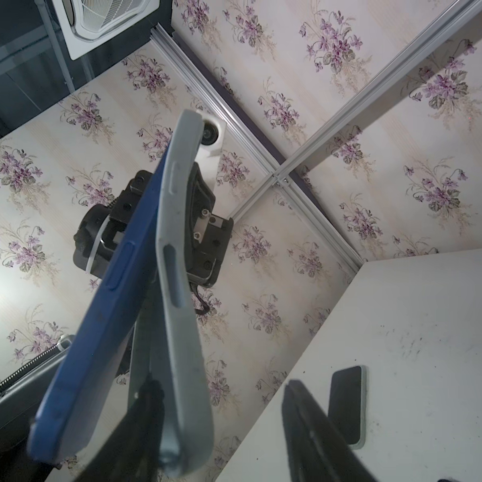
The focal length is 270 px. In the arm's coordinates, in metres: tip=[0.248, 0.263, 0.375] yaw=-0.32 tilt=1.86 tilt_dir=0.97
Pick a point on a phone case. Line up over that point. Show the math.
Phone case: at (177, 250)
Going straight down, the gripper lands at: (218, 393)
Offset right in the picture ≈ 0.021 m (measured in the arm's xy plane; from this camera angle, the point appears left of the landing spot)
Offset up in the picture ≈ 0.007 m
Picture right, in the arm's axes = (cos(yaw), sin(yaw)) = (cos(-0.32), sin(-0.32)) = (0.949, -0.315)
Picture up, in the arm's axes = (-sin(yaw), cos(yaw)) = (0.315, 0.949)
Move = offset right × picture right + offset up × picture up = 0.021 × (0.949, -0.315) + 0.007 × (0.315, 0.949) = (0.022, 0.000) m
Goal = tip + move = (0.248, 0.263) + (0.022, 0.000) = (0.270, 0.263) m
Length of the move = √(0.022² + 0.000²) = 0.022 m
Already lined up (within 0.02 m)? 0.022 ≥ 0.02, so no
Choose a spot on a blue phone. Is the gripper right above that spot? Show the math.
Blue phone: at (101, 333)
Going straight down, the gripper lands at: (218, 393)
Offset right in the picture ≈ -0.010 m
Offset up in the picture ≈ -0.009 m (measured in the arm's xy plane; from this camera angle, the point appears above the landing spot)
Picture right, in the arm's axes = (cos(yaw), sin(yaw)) = (cos(-0.32), sin(-0.32)) = (0.949, -0.315)
Picture up, in the arm's axes = (-sin(yaw), cos(yaw)) = (0.315, 0.949)
Move = offset right × picture right + offset up × picture up = -0.010 × (0.949, -0.315) + (-0.009) × (0.315, 0.949) = (-0.012, -0.005) m
Goal = tip + move = (0.248, 0.263) + (-0.012, -0.005) = (0.236, 0.258) m
Length of the move = √((-0.012)² + (-0.005)²) = 0.013 m
Lined up (within 0.02 m)? 0.013 < 0.02, so yes
